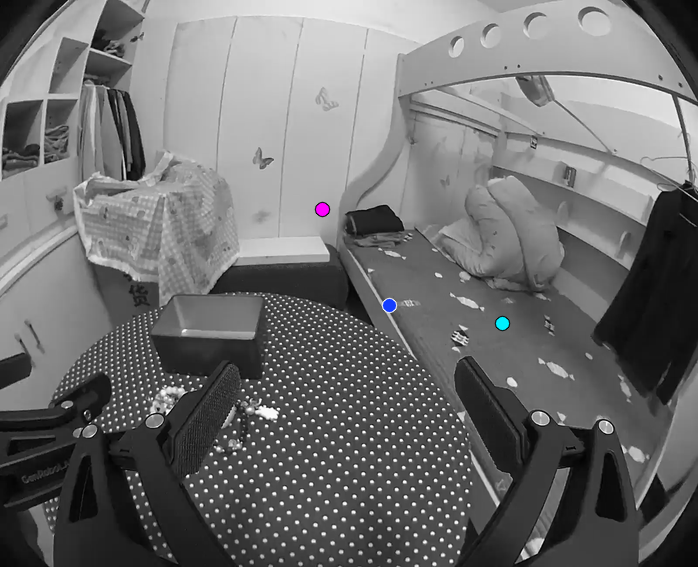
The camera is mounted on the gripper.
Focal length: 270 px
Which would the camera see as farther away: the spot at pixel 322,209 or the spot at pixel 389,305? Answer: The spot at pixel 322,209.
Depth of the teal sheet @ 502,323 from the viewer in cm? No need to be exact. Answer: About 98 cm.
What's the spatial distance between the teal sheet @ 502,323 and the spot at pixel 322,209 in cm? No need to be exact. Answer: About 123 cm.
